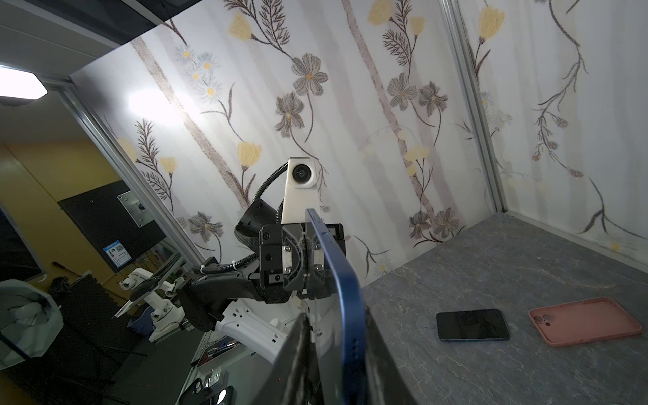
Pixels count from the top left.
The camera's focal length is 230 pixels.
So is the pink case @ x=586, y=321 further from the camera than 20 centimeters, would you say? Yes
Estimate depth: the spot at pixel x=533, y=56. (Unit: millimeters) About 546 millimeters
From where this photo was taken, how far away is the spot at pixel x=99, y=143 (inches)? About 24.8 inches
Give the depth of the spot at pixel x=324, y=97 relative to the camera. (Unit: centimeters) About 70.5 centimeters
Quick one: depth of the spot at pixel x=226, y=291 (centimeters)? About 41.9 centimeters
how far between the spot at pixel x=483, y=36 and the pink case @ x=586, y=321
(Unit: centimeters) About 68.0 centimeters
